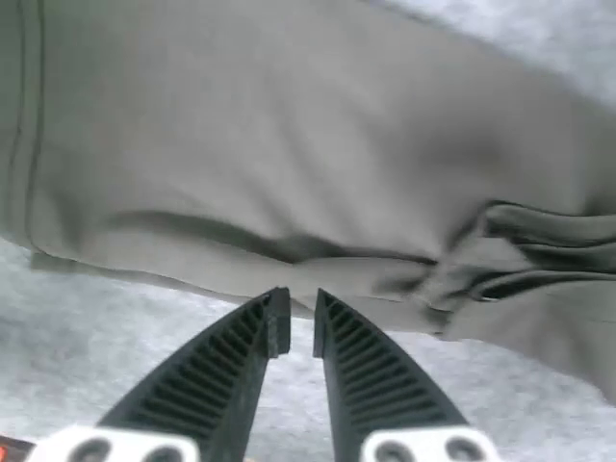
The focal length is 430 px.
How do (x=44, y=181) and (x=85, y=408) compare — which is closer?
(x=44, y=181)

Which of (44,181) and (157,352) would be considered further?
(157,352)

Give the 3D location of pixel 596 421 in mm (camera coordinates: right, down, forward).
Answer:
(161, 109, 250)

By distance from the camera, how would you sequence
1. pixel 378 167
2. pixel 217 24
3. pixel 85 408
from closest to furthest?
pixel 217 24
pixel 378 167
pixel 85 408

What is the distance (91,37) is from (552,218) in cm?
20.5

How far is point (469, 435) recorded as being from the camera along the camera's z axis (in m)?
0.075

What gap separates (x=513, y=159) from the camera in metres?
0.189

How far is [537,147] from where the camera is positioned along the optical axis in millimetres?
187

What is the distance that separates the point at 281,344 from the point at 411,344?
0.125m

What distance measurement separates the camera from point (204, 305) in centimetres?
22.2

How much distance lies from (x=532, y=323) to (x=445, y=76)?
13.2 centimetres

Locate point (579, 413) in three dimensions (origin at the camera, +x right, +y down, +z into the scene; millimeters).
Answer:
(149, 104, 247)

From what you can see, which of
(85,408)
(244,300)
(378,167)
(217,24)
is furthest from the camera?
(85,408)

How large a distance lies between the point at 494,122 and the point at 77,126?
0.575ft

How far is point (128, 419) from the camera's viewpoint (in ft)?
0.262

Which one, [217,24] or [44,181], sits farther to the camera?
[44,181]

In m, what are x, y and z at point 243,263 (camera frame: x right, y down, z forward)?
(-0.035, 0.015, 0.203)

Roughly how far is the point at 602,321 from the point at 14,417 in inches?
12.83

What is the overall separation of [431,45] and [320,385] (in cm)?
17.9

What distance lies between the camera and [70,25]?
0.168 meters

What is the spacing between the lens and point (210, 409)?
85mm

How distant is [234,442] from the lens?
9.0 centimetres

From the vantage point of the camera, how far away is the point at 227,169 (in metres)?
0.192
